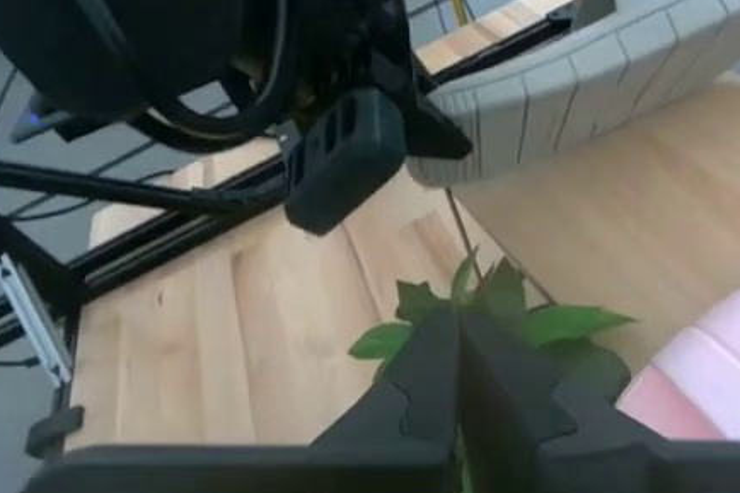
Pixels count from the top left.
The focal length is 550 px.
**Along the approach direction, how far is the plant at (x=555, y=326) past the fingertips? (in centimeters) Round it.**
Roughly 12 cm.

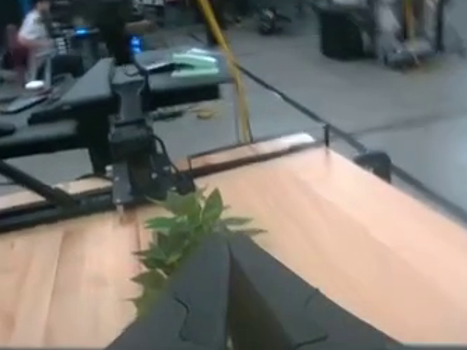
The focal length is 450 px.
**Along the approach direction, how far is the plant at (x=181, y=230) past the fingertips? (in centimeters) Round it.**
Roughly 29 cm.

